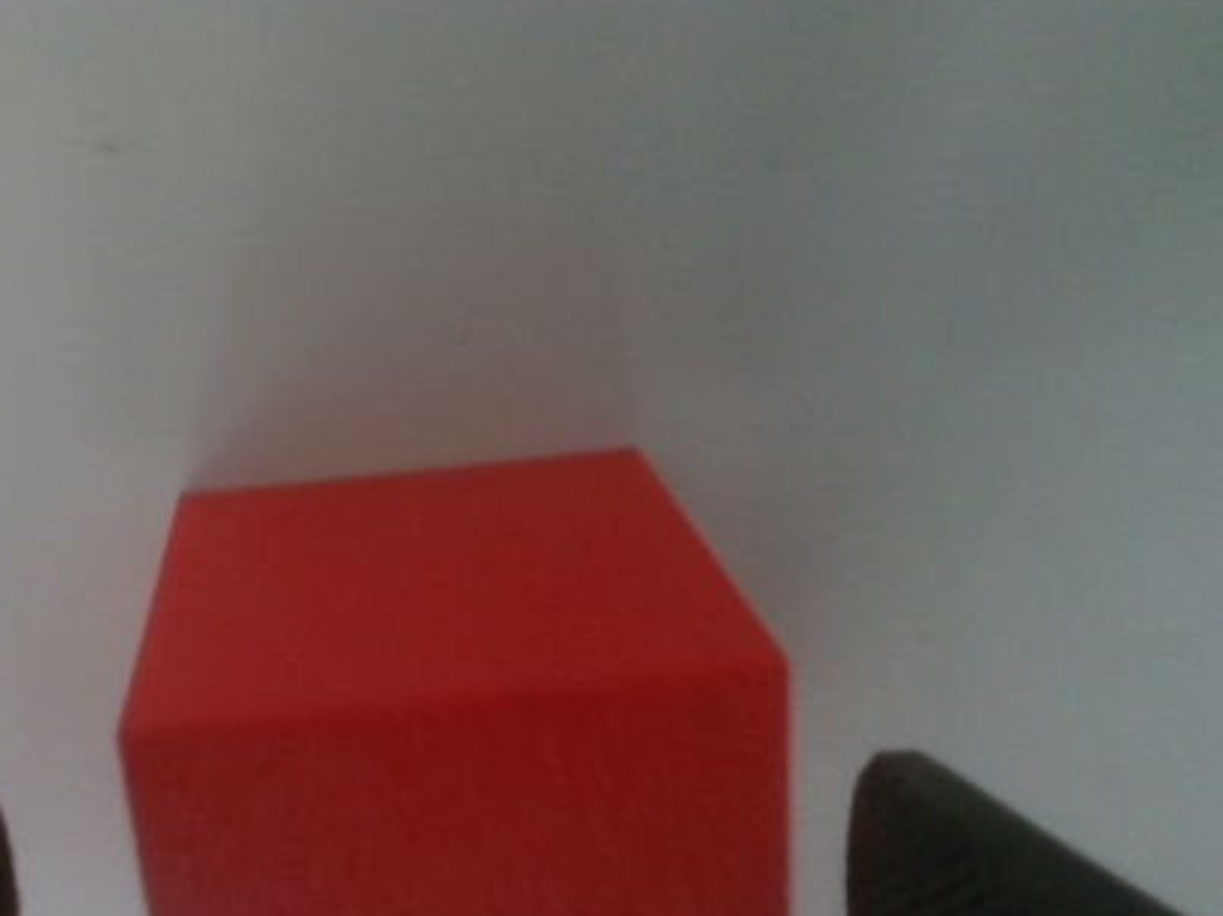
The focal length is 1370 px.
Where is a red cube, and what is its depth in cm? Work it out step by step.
Location: (456, 756)
Endpoints: (119, 753), (787, 753)
Apparent size = 787 − 119 = 668 px
True size ≈ 5.2 cm
Depth = focal length × true size / apparent size = 1370 × 5.2 / 668 = 10.7 cm
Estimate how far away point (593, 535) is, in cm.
13.1
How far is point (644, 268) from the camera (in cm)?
14.5
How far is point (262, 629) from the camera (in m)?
0.11
